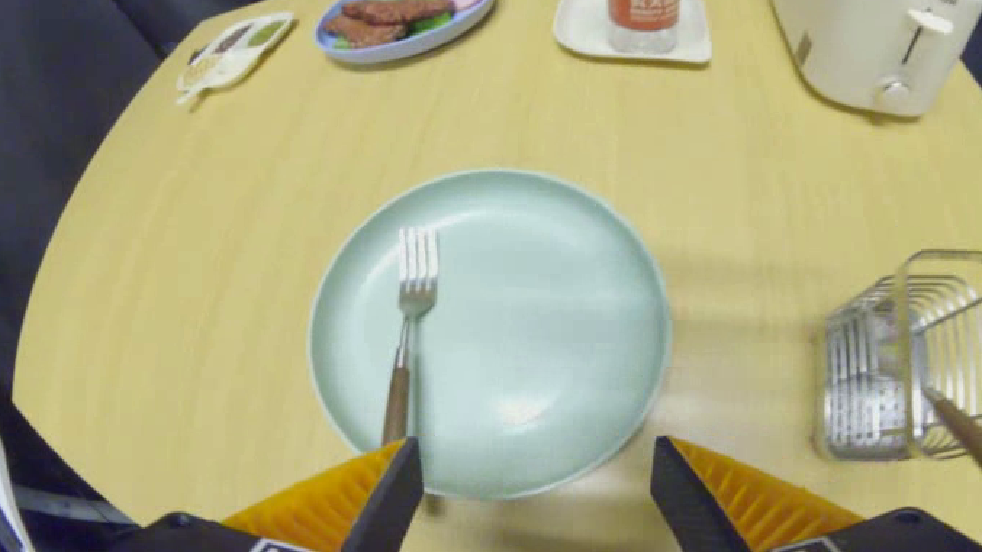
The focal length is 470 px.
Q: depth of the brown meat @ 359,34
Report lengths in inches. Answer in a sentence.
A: The brown meat @ 359,34 appears at a camera distance of 16.2 in.
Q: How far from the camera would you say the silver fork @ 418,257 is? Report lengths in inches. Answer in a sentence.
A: From where the picture was taken, the silver fork @ 418,257 is about 11.7 in away.
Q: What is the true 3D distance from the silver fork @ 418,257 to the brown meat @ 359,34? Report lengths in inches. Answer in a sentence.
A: The real-world distance between the silver fork @ 418,257 and the brown meat @ 359,34 is approximately 12.1 in.
